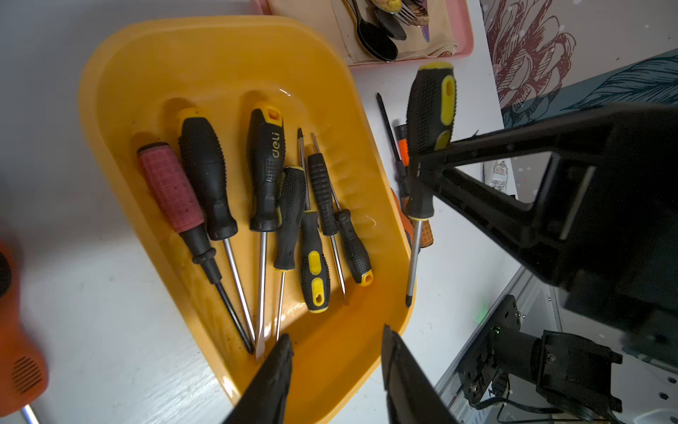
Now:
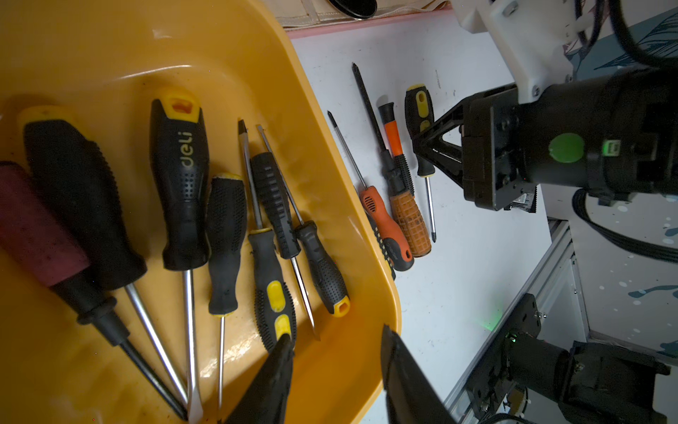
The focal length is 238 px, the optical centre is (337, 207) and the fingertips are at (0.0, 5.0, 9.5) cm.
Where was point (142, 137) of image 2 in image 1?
[243, 135]
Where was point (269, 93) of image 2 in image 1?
[328, 110]
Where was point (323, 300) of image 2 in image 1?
[352, 271]
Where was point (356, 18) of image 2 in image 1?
[383, 60]
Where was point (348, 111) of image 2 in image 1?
[373, 128]
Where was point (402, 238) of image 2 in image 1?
[412, 230]
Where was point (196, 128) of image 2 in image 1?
[281, 130]
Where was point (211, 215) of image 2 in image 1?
[284, 193]
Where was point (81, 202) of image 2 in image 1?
[206, 175]
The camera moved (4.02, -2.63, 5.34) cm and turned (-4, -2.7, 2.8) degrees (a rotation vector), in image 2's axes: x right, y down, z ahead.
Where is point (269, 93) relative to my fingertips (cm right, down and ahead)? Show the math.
Match in image 1: (328, 110)
Lens distortion: small
Without the rotation = (328, 110) rotated by (4, 2.7, -2.8) degrees = (334, 90)
Shift in x = 334 − 269 = 65 px
Pixels from centre = 334 − 337 = -3 px
Depth = (focal length × move right − pixels from centre × move ahead) ÷ shift = (238 × 4.02 − (-3) × 5.34) ÷ 65 = (956.76 − (-16.02)) ÷ 65 = 972.78 ÷ 65 = 15.0 cm
Right of the camera ≈ -4.2 cm
Down from the camera ≈ -6.8 cm
Offset = (right, down, depth) − fingertips = (-4.2, -6.8, 15.0) − (0.0, 5.0, 9.5) = (-4.2, -11.8, 5.5) cm
Would the fingertips close on that exact spot? no
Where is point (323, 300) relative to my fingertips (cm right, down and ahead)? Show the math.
Match in image 1: (352, 271)
Lens distortion: small
Without the rotation = (352, 271) rotated by (4, 2.7, -2.8) degrees = (366, 253)
Shift in y = 253 − 300 = -47 px
Pixels from centre = 253 − 207 = 46 px
Depth = (focal length × move down − pixels from centre × move ahead) ÷ shift = (238 × (-2.63) − 46 × 5.34) ÷ (-47) = (-625.94 − 245.64) ÷ (-47) = -871.58 ÷ (-47) = 18.5 cm
Right of the camera ≈ -1.1 cm
Down from the camera ≈ 6.8 cm
Offset = (right, down, depth) − fingertips = (-1.1, 6.8, 18.5) − (0.0, 5.0, 9.5) = (-1.1, 1.8, 9.0) cm
Would the fingertips close on that exact spot? no
